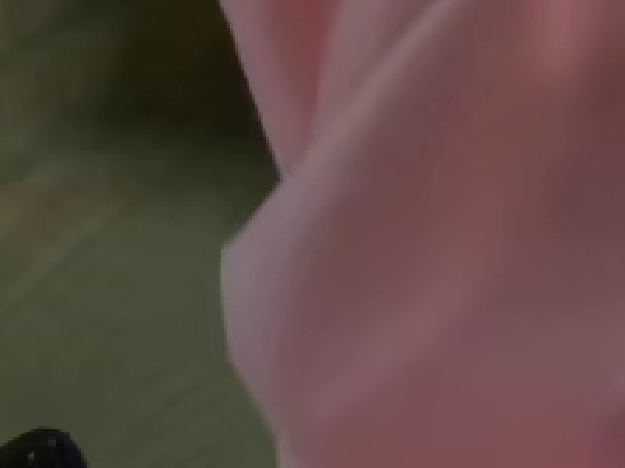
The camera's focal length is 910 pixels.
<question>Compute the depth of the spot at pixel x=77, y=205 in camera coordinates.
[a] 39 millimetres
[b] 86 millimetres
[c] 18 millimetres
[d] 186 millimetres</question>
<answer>d</answer>
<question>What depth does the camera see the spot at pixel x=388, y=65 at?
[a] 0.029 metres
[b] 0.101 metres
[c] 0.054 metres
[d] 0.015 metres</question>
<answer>b</answer>
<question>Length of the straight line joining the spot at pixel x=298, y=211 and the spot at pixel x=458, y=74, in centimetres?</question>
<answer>2.3 centimetres</answer>
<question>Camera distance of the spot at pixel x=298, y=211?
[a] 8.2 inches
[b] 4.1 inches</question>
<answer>b</answer>
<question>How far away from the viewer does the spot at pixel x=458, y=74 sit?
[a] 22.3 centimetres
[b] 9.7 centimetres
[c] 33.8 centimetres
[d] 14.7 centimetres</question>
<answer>b</answer>
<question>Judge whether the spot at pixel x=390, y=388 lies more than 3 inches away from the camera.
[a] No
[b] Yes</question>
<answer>b</answer>
